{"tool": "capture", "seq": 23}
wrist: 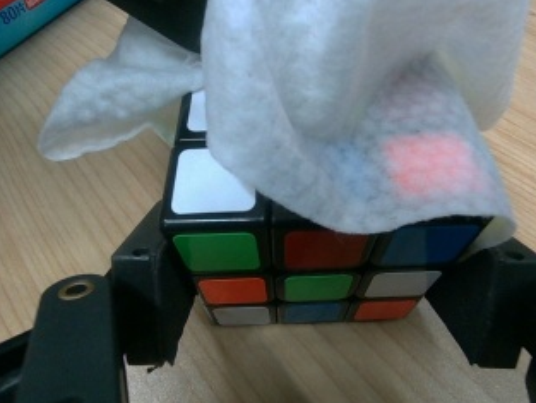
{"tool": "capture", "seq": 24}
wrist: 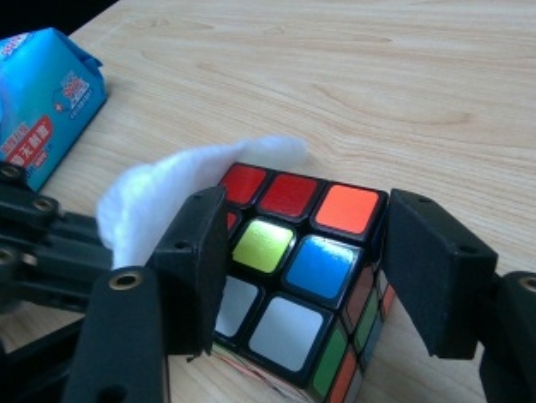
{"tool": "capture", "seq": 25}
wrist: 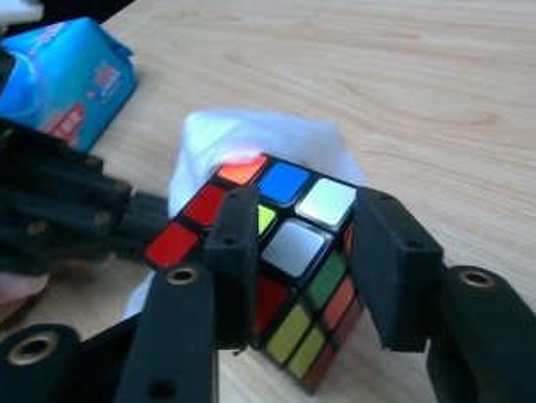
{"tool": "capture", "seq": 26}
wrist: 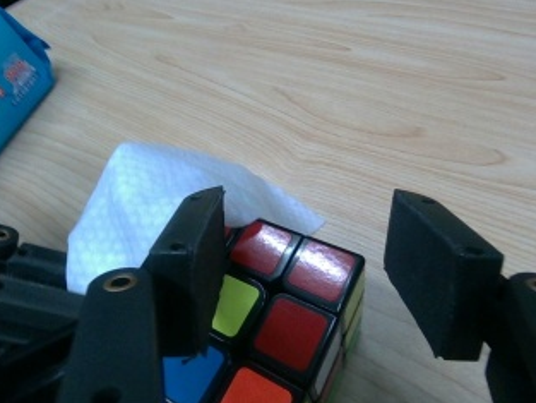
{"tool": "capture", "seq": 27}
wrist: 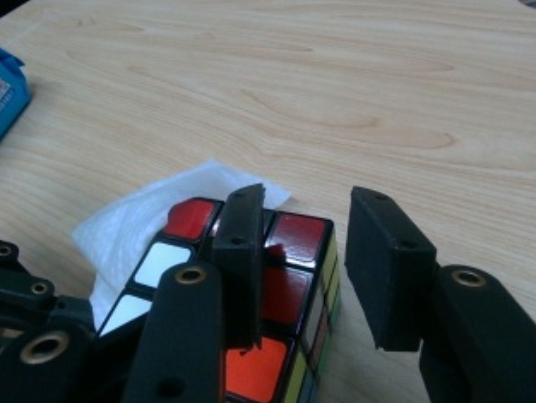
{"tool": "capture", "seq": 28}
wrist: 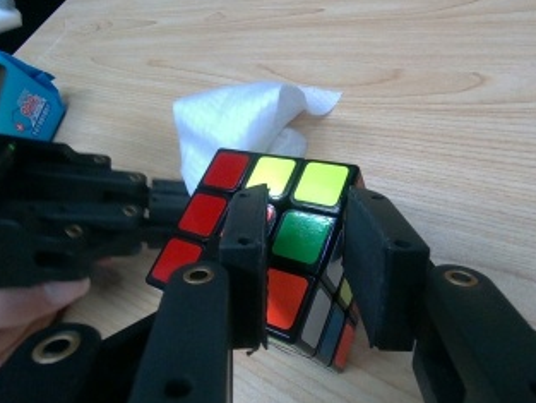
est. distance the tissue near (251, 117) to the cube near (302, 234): 0.084 m.
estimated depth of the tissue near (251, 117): 0.162 m.
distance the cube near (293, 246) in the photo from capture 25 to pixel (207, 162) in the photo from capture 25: 0.057 m.
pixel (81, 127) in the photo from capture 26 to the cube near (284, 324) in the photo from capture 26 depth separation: 0.175 m.
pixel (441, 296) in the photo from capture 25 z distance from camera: 0.069 m.
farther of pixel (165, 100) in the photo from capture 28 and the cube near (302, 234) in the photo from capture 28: Pixel (165, 100) in the photo from capture 28.
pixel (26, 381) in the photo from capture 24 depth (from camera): 0.060 m.
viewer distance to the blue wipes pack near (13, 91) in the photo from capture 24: 0.243 m.
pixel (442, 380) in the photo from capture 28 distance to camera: 0.065 m.
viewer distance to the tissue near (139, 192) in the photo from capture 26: 0.099 m.
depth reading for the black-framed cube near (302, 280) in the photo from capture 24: 0.091 m.
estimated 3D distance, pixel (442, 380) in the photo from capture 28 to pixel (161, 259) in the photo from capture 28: 0.072 m.
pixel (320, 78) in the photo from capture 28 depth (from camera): 0.227 m.
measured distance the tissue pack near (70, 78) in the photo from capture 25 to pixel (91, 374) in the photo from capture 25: 0.264 m.
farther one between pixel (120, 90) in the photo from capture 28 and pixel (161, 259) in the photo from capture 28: Pixel (120, 90) in the photo from capture 28.
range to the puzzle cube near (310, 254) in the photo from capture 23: 0.064 m.
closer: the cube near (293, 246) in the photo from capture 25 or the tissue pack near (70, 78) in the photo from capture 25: The cube.
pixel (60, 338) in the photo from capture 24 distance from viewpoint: 0.064 m.
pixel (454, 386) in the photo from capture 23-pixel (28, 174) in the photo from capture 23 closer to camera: Pixel (454, 386) in the photo from capture 23.
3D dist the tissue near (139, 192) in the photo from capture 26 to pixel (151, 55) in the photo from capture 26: 0.244 m.
